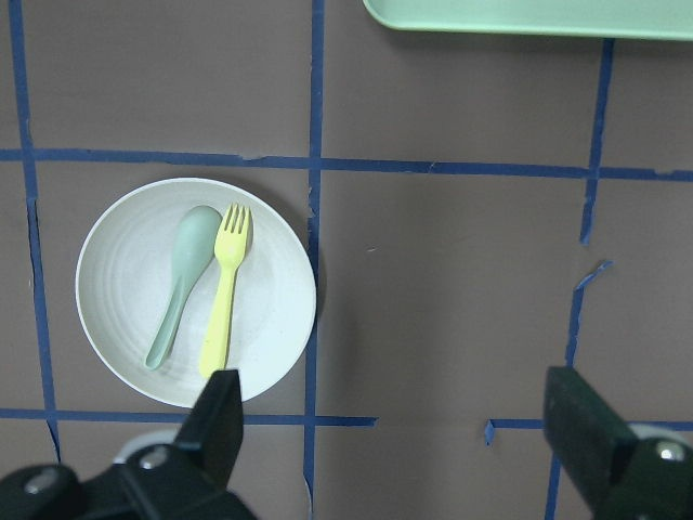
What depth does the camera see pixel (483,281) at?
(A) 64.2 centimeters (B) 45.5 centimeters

(B)

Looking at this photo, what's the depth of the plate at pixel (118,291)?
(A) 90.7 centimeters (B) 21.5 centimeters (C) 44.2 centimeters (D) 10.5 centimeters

(C)

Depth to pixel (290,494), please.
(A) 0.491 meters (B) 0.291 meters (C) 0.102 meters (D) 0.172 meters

(A)

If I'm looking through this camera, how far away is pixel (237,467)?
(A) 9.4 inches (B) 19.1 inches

(B)

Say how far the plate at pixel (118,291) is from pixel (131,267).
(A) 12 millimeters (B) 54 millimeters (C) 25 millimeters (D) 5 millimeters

(C)

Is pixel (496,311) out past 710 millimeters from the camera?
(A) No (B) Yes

(A)

